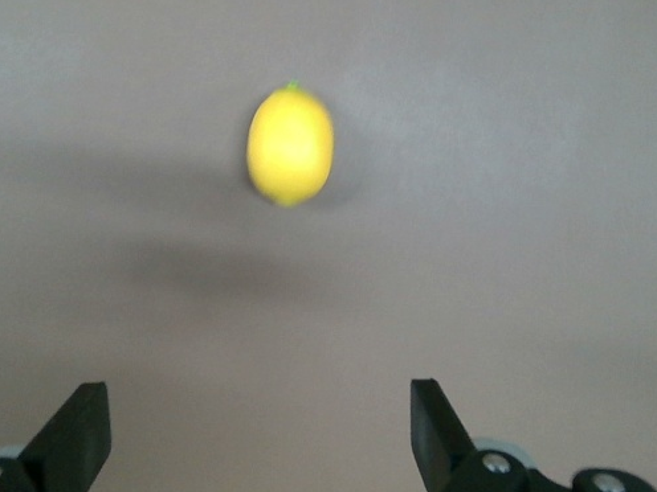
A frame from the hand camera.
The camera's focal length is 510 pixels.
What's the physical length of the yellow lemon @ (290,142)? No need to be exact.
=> I'd say 3 in.
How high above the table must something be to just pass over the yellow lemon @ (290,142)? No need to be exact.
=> It reaches 2 in.
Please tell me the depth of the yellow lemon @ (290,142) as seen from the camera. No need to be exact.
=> I'd estimate 14 in.
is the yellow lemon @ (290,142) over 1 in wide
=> Yep
